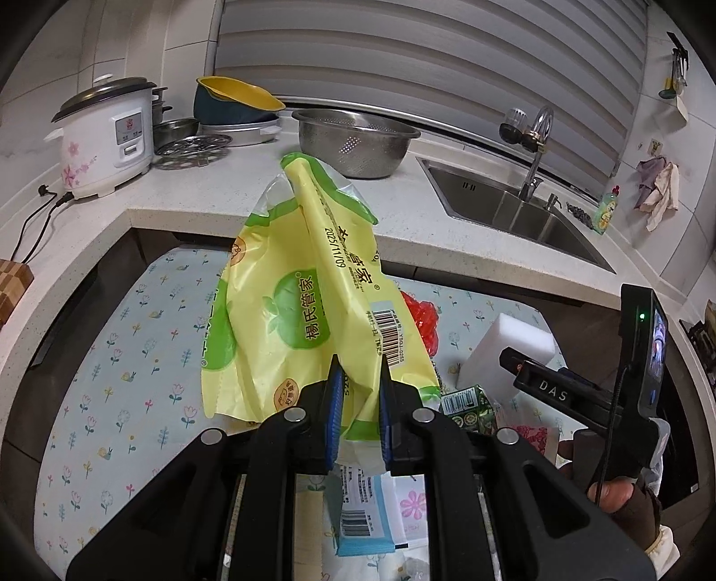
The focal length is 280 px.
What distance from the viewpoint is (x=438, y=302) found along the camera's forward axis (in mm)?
389

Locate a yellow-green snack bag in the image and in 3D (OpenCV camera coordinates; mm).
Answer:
[309,295], at (-25, 3, 135)

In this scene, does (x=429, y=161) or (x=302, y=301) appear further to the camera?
(x=429, y=161)

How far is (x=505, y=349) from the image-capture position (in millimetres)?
217

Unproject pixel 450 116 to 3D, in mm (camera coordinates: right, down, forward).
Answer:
(304, -579, 748)

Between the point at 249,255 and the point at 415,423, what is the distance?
0.401 ft

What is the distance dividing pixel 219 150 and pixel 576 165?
1282 millimetres

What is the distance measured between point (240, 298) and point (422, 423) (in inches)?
4.44

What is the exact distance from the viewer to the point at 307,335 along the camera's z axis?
5.37 inches

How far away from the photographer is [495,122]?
2.423ft

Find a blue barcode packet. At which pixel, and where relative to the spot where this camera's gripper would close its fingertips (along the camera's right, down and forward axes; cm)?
(363, 519), offset (0.3, 12.9, 1.6)

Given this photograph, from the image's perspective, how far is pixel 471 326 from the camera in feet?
1.187

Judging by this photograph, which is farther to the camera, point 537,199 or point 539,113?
point 537,199

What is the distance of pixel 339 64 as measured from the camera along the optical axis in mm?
641

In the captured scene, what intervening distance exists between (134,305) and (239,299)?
11.28 inches

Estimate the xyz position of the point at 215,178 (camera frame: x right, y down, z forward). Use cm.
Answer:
(-26.6, -20.6, 43.0)

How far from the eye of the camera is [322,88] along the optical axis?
0.698m

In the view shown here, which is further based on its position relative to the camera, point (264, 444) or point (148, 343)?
point (148, 343)

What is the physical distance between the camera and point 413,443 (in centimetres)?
6.8
